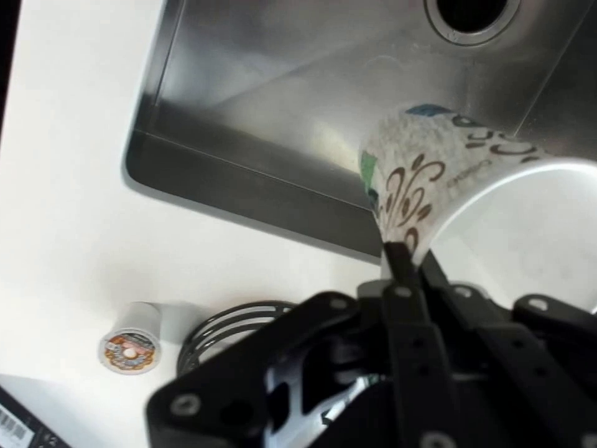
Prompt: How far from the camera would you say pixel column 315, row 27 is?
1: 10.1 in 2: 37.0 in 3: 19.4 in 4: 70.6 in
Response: 3: 19.4 in

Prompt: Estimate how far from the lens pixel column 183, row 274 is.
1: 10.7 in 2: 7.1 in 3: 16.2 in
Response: 3: 16.2 in

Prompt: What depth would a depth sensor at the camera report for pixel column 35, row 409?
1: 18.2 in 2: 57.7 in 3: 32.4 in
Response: 1: 18.2 in

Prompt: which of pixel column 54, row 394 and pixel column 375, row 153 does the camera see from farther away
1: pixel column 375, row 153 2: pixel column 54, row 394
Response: 2: pixel column 54, row 394

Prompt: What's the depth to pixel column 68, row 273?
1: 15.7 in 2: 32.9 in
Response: 1: 15.7 in

